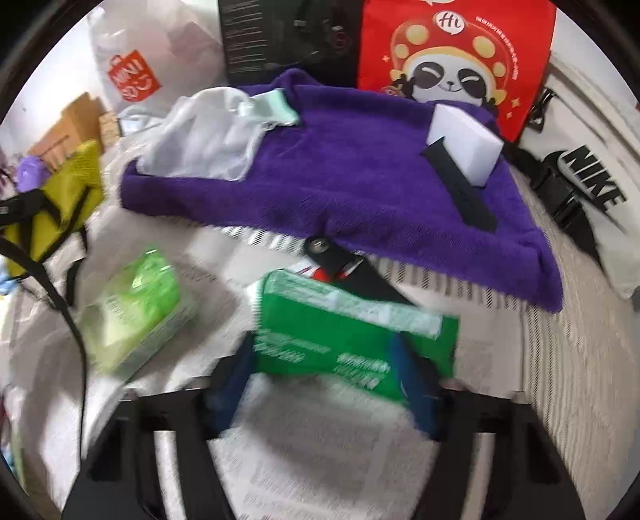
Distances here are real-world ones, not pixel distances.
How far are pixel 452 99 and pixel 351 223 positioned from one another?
24.5 centimetres

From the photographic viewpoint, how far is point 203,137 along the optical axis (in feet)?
0.61

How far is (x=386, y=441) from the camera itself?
95 mm

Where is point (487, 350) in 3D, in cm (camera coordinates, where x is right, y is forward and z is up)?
(9.3, 11.5, -4.5)

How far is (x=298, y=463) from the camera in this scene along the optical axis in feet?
0.29

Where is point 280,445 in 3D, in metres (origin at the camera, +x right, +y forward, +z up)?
(-0.021, 0.094, -0.083)

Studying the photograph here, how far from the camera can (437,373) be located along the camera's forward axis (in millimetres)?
80

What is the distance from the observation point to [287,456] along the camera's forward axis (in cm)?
9.2

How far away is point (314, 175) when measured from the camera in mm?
188

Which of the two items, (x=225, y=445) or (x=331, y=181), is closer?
(x=225, y=445)

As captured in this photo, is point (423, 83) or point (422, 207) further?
point (423, 83)

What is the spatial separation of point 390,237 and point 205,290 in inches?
4.51

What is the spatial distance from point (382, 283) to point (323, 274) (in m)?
0.03

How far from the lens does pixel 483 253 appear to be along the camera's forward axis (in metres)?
0.12

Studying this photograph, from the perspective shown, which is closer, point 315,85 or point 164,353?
point 164,353

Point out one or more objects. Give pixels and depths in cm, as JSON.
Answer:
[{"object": "lighter green packet", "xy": [135, 308], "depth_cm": 10.3}, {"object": "purple towel", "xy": [360, 176], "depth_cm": 18.8}, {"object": "green tissue pack", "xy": [352, 343], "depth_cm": 11.2}, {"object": "white block", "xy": [464, 144], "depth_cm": 16.7}]

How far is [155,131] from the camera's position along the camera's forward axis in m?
0.28

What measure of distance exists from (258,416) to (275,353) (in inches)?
1.36
